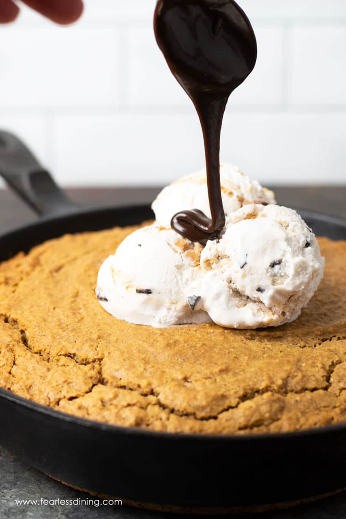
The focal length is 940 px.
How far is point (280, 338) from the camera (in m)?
0.43
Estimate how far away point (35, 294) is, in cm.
46.3
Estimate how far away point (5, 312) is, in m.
0.45
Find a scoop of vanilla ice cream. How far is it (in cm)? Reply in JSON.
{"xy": [259, 269], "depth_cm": 42.2}
